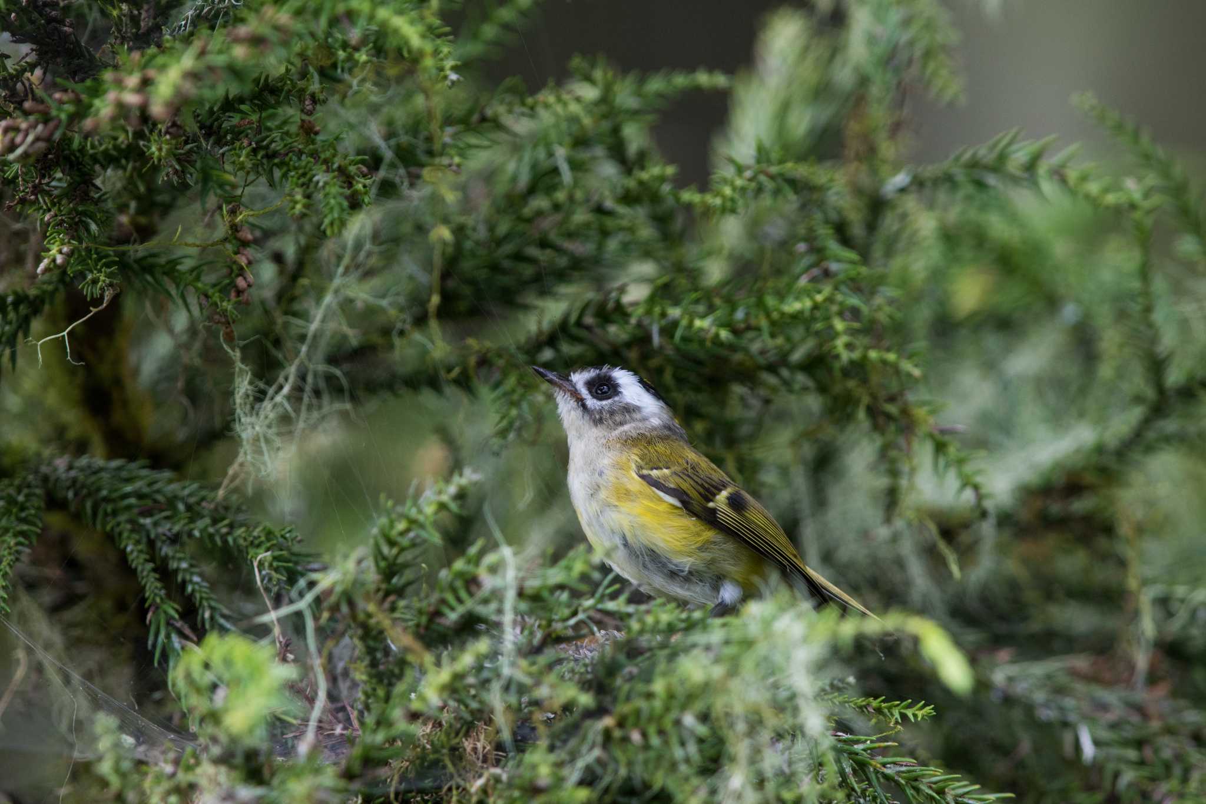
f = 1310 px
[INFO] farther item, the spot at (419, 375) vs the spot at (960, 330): the spot at (960, 330)
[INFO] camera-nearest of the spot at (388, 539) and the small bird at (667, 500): the spot at (388, 539)
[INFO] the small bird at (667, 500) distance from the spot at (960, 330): 11.5 cm
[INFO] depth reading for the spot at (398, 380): 25.2 cm
